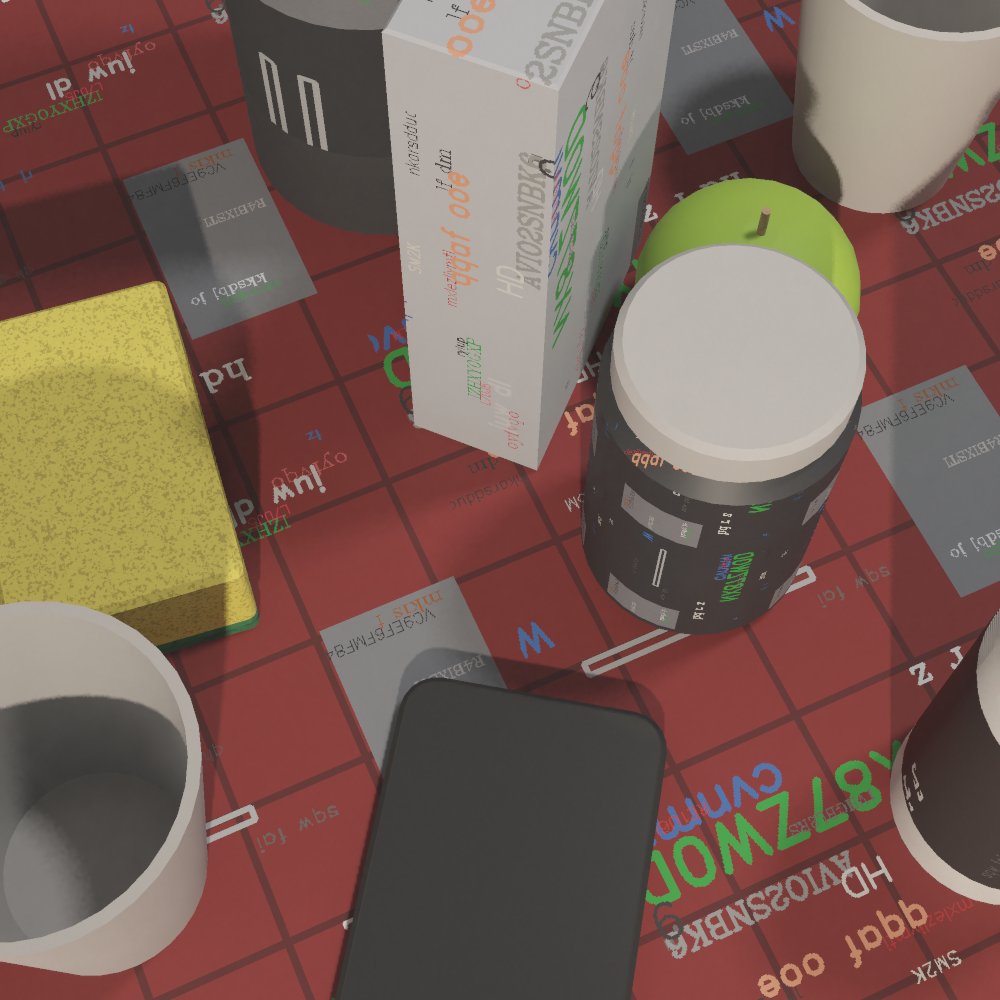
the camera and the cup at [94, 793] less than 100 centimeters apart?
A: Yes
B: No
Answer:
A
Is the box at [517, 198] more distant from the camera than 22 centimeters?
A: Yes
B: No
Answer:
A
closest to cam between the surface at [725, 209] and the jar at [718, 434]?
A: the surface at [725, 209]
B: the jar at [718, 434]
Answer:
B
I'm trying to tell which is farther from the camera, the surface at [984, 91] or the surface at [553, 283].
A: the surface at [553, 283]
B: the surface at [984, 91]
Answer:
B
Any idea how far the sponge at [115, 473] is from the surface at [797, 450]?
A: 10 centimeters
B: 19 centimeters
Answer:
B
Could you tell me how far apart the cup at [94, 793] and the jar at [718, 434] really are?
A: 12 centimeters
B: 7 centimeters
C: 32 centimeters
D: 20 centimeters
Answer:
D
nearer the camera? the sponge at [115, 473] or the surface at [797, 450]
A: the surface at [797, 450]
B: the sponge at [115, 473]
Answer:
A
